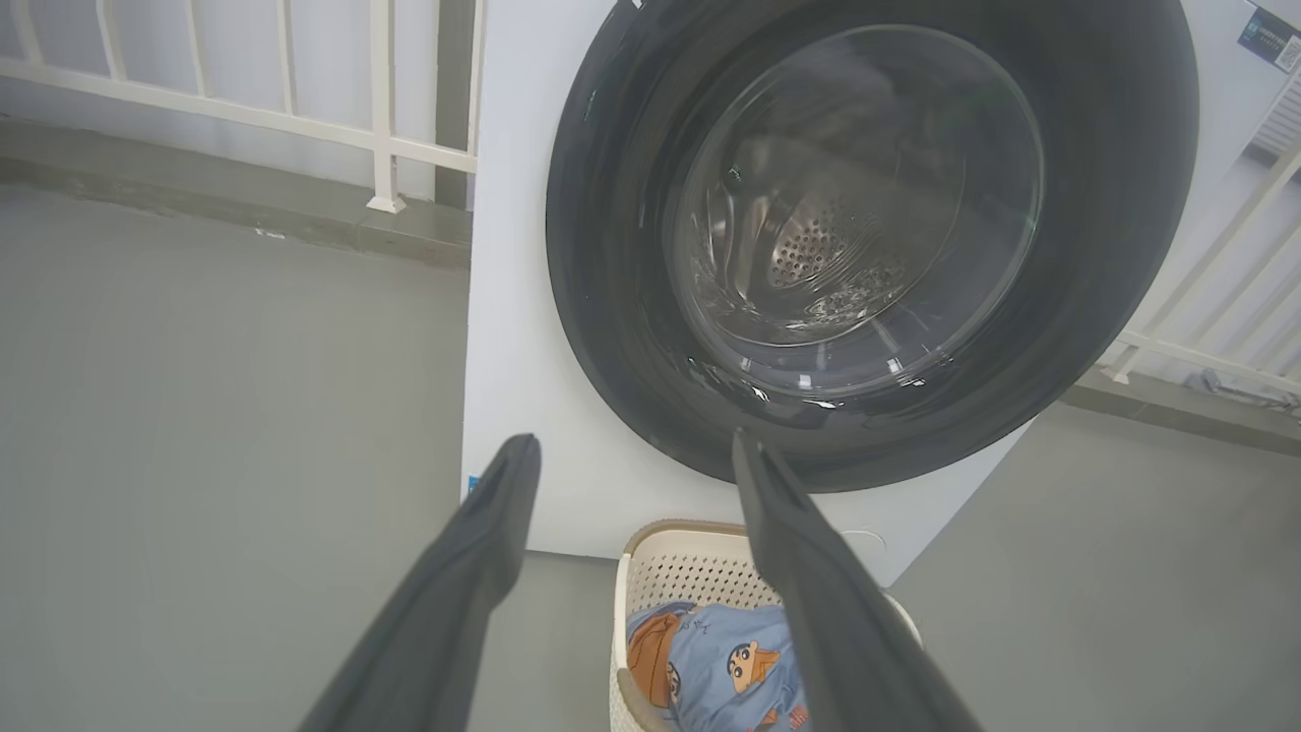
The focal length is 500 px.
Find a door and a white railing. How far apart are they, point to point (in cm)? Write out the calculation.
Door: at (610, 255), depth ≈ 36.6 cm
White railing: at (381, 103), depth ≈ 95.4 cm
Gap in the image plane ≈ 64.8 cm
Depth gap = 95.4 - 36.6 = 58.8 cm
Total distance = sqrt(gap in the image plane^2 + depth gap^2) = sqrt(64.8^2 + 58.8^2) = 87.5 cm
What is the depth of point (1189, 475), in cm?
117.4
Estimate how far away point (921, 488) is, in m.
0.555
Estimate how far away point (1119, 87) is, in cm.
30.6
